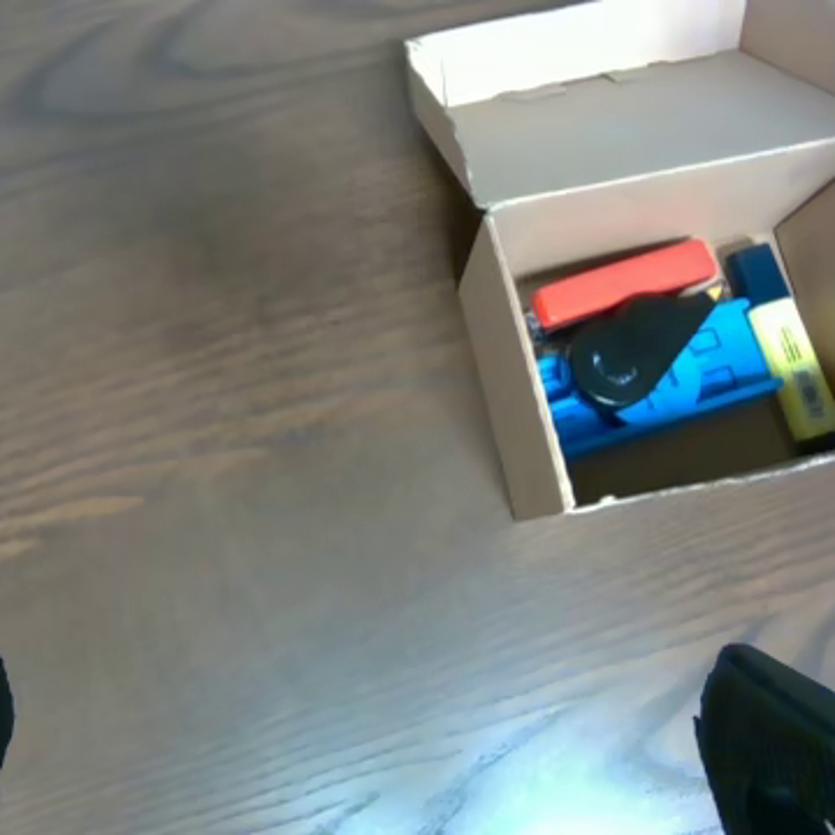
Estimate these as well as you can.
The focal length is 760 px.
Scanning the camera image from right to left, does the lid at (578, 96) show up earlier than the gripper?
Answer:
yes
Poking the lid at (578, 96) so it moves away from the image's vertical centre line: left or right side?
Answer:
left
